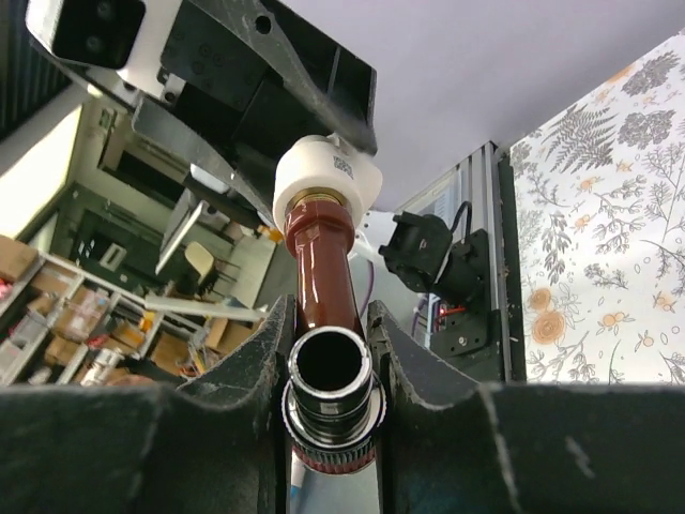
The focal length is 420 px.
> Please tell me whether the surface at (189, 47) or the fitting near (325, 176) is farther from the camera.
the surface at (189, 47)
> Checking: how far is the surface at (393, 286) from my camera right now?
77.6 centimetres
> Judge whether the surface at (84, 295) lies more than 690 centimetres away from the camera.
no
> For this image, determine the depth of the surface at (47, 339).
327.6 centimetres
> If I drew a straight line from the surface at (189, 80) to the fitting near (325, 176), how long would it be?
11.9 centimetres
